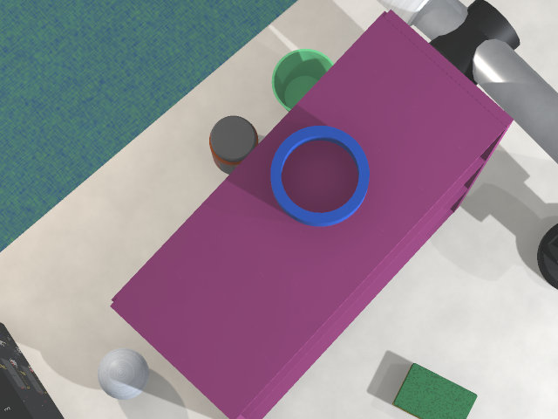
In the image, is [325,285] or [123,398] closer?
[325,285]

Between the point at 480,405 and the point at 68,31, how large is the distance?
1138 mm

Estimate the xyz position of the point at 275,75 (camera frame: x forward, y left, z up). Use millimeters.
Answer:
(2200, 5, 173)

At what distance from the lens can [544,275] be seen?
7.315 feet

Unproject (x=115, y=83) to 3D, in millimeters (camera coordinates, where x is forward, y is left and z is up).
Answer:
(2965, 285, 220)

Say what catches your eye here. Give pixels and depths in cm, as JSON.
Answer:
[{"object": "jar", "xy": [232, 142], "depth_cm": 216.9}]

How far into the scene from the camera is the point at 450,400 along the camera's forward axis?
7.195 ft

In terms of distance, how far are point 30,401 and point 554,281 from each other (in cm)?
69.5

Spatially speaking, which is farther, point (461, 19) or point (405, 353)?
point (405, 353)

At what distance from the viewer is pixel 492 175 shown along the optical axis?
2268 millimetres

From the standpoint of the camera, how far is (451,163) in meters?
1.677

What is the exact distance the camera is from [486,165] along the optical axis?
2.270m

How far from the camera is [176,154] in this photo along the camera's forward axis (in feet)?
7.468

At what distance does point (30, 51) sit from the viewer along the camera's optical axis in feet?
9.759

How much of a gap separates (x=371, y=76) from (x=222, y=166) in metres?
0.558

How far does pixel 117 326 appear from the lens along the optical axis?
224.3cm

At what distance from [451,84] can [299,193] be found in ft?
0.611

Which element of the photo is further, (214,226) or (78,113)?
(78,113)
